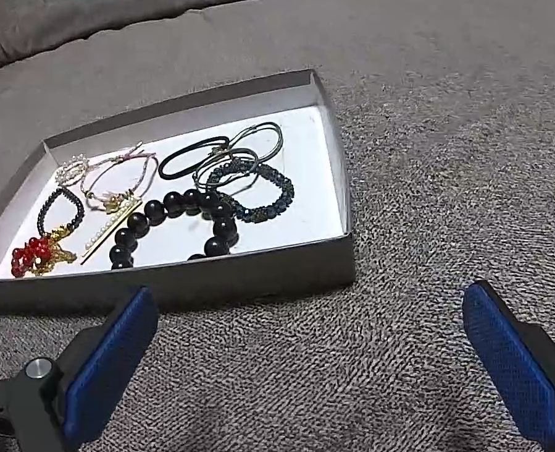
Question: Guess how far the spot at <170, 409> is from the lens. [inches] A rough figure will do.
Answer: It's about 6 inches away.

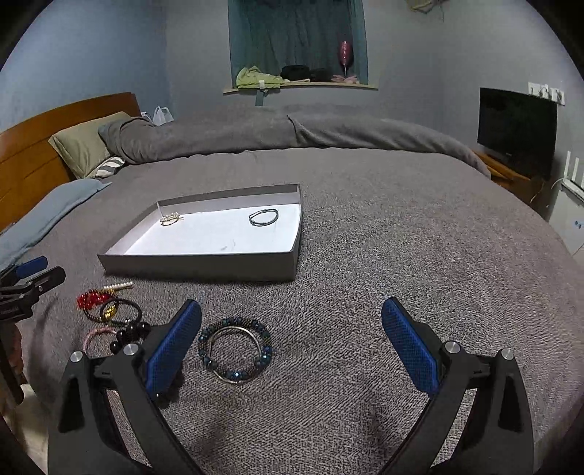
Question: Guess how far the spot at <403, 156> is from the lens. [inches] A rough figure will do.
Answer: It's about 25 inches away.

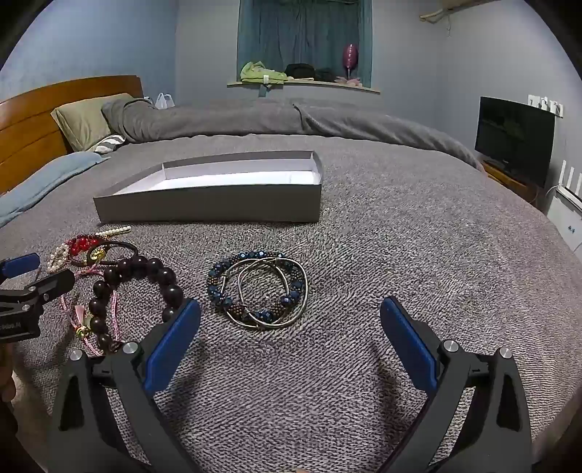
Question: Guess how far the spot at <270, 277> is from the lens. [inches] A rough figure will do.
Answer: It's about 6 inches away.

